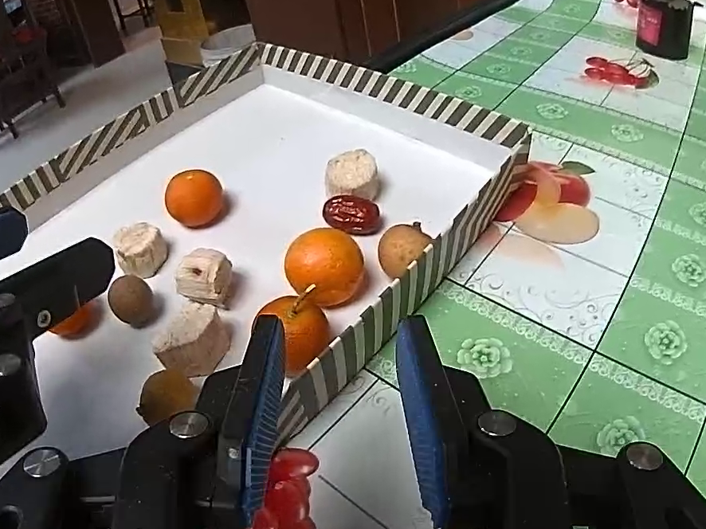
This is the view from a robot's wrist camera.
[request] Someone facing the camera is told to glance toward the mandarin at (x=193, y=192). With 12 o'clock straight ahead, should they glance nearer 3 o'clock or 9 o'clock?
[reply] 3 o'clock
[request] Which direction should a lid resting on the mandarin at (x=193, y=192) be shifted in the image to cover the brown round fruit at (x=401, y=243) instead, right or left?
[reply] right
